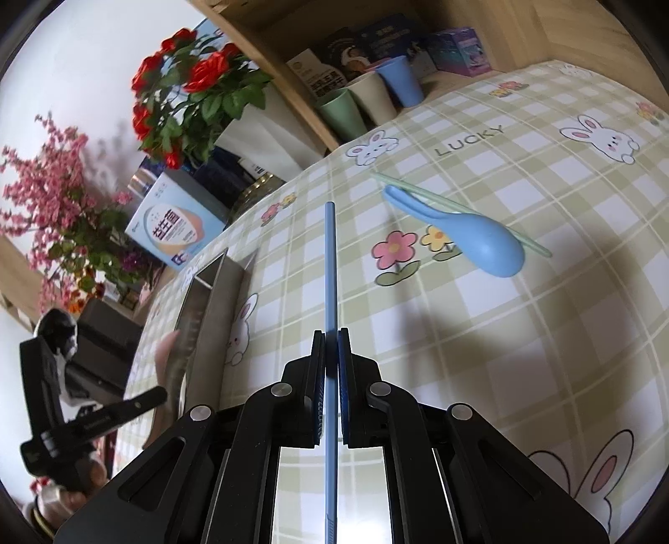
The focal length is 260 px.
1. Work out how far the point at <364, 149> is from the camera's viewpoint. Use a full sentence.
The z-distance from the camera to the point at <364, 149> is 0.356m.
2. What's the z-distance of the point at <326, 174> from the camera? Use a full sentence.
As far as I can tell, the point at <326, 174> is 0.378m from the camera.
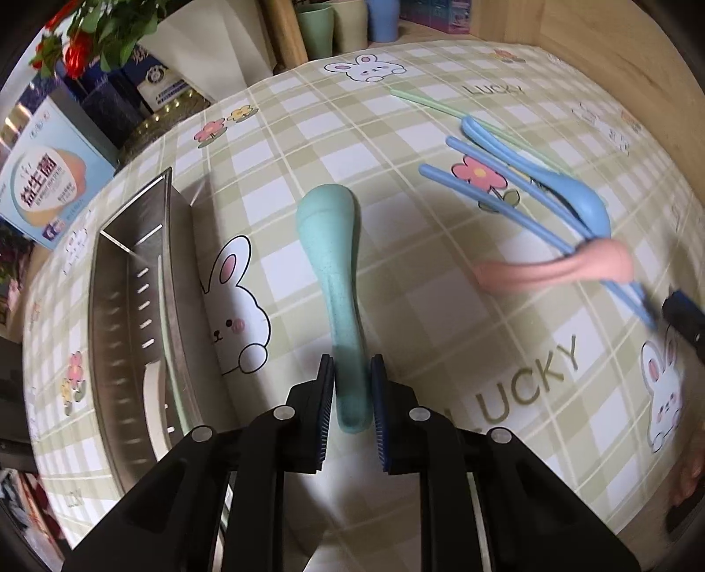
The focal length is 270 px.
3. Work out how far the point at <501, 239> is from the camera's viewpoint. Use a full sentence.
The z-distance from the camera to the point at <501, 239> is 0.144m.
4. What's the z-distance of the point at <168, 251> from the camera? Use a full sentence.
As far as I can tell, the point at <168, 251> is 0.127m from the camera.
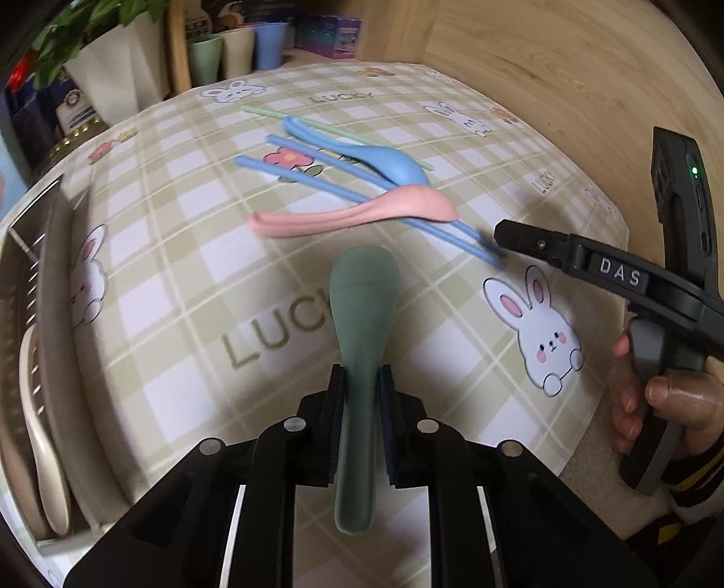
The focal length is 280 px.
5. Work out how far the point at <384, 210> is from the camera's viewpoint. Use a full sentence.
The z-distance from the camera to the point at <384, 210> is 0.174m.
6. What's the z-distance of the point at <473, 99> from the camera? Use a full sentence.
As far as I can tell, the point at <473, 99> is 0.391m from the camera.
